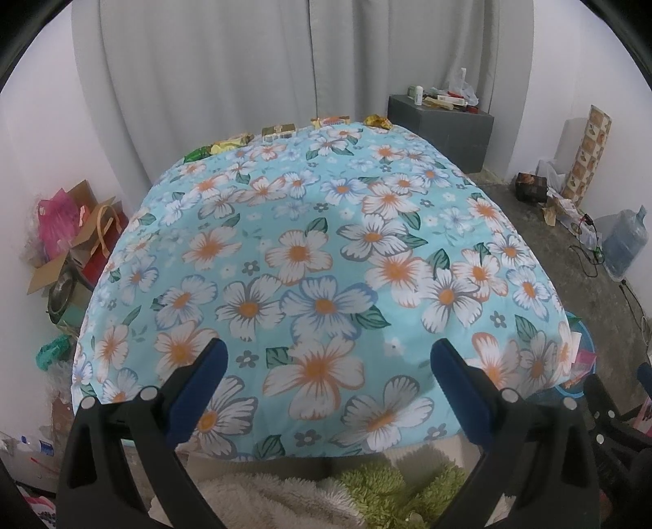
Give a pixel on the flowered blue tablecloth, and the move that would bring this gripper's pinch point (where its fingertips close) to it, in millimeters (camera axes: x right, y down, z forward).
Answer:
[310,244], offset (-15, -63, 118)

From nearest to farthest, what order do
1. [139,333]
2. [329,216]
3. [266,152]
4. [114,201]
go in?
[139,333], [329,216], [266,152], [114,201]

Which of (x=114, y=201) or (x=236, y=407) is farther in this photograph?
(x=114, y=201)

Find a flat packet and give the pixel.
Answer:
(332, 121)

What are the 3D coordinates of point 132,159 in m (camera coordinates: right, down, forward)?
(-0.921, -0.545, 0.841)

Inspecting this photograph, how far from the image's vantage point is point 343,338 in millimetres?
181

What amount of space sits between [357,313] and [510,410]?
14.6 cm

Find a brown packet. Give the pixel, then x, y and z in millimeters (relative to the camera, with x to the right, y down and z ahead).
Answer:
(278, 129), at (-100, -308, 466)

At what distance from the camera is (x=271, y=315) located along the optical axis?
7.85 inches

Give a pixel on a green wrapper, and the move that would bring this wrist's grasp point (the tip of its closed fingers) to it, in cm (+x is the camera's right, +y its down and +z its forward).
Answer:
[196,155], offset (-28.8, -30.0, 33.2)

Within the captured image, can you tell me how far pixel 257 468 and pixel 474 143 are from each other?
153.9 cm

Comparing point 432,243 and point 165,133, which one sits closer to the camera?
point 432,243

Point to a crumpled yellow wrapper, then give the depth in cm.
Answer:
(377,121), 47.0 cm

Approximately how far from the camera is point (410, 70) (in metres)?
0.96

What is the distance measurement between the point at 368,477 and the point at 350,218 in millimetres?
254

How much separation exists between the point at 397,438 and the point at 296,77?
1235mm

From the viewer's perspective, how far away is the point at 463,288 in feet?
0.67

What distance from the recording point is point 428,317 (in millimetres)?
187

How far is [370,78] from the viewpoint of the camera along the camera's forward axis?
89.9cm

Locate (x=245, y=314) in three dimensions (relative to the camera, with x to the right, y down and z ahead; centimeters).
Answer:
(-6.7, 3.5, 20.2)

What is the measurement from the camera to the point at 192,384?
0.07 m

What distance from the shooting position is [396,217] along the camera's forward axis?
0.27 m
